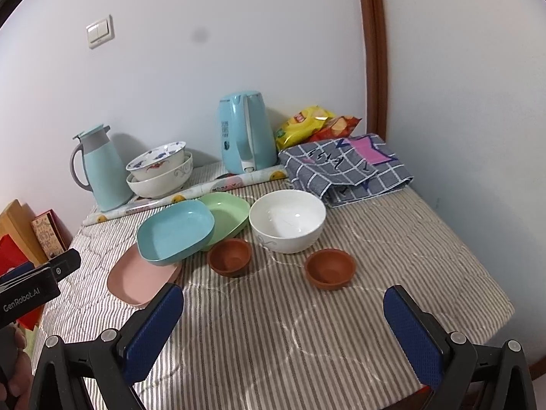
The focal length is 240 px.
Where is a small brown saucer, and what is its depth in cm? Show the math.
Pixel: (328, 269)
Opposite edges: (304, 269), (355, 269)
Size in pixels = 355 - 304 = 51 px
Physical size ≈ 7.3 cm
Distance from the camera = focal length × physical size / size in pixels = 240 × 7.3 / 51 = 34.4 cm
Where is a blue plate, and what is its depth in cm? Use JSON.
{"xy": [175, 232], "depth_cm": 39.7}
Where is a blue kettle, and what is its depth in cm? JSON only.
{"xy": [248, 139], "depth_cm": 48.4}
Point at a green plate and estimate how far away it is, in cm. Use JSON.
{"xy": [231, 210], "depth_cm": 47.8}
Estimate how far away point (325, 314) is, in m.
0.292
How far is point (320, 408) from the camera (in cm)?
19.7
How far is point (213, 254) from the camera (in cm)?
36.2
